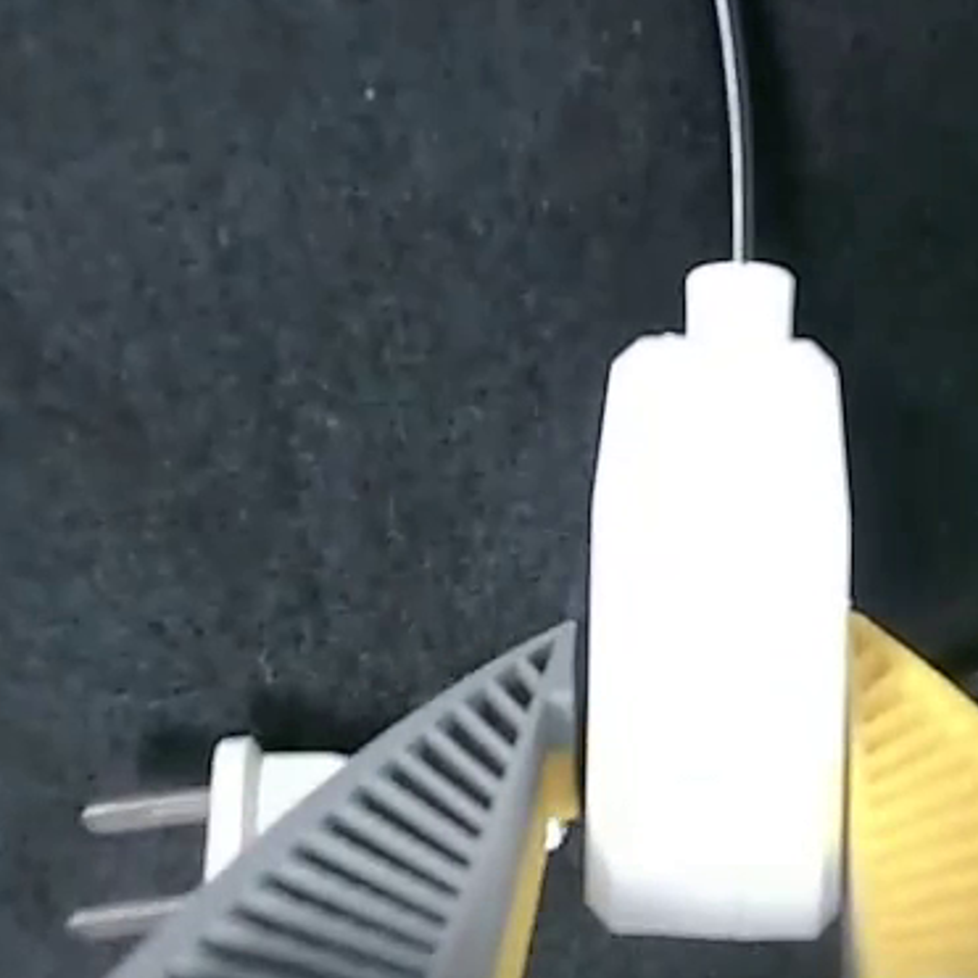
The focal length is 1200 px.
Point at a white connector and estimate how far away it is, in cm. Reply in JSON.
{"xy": [713, 520], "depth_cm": 10.4}
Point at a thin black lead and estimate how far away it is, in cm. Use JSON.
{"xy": [736, 72], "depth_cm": 11.9}
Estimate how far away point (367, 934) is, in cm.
8.5
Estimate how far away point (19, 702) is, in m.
0.143
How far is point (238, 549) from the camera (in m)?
0.137
